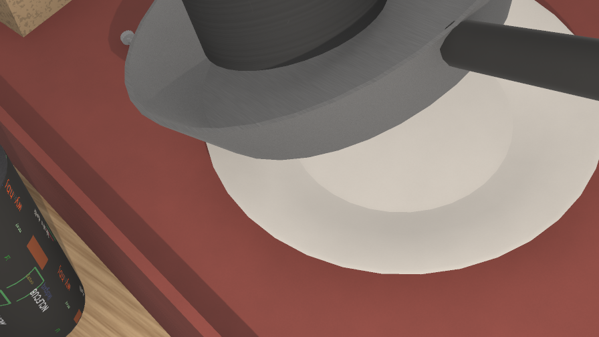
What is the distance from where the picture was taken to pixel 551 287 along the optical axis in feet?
1.567

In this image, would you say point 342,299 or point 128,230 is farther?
point 128,230

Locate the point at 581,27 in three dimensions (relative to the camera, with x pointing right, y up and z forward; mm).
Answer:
(183, 92, 583)

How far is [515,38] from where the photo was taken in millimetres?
352

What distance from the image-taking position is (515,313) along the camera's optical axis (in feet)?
1.544

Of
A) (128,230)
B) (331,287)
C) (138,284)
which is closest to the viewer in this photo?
(138,284)

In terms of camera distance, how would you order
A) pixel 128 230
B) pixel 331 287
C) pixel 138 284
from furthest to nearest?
pixel 128 230 > pixel 331 287 > pixel 138 284

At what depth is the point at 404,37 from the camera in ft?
1.563

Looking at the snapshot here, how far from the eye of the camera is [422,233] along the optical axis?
1.612 feet

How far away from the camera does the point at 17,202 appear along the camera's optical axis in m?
0.403

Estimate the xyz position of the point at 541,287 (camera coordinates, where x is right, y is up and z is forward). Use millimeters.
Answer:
(129, -63, 478)

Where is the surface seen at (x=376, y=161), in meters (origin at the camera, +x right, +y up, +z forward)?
(0.046, 0.004, 0.529)

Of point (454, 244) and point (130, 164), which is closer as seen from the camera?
point (454, 244)

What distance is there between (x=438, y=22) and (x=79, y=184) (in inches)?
9.22

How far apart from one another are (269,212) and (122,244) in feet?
0.316

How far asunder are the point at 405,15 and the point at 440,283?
5.79 inches

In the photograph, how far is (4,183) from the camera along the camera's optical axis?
0.389m

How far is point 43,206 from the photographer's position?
0.539 m

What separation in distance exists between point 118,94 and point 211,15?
5.19 inches

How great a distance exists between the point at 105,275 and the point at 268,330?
101 mm

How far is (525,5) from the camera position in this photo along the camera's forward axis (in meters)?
0.569

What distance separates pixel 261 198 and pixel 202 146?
0.221 ft
